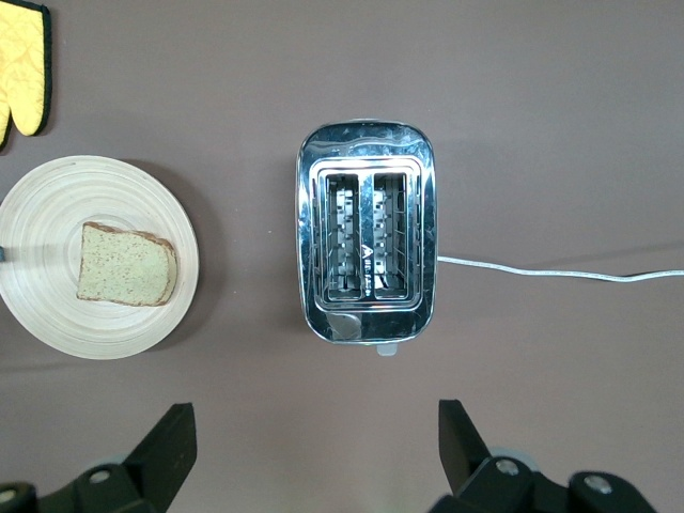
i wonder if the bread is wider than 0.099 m Yes.
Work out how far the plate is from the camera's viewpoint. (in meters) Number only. 0.607
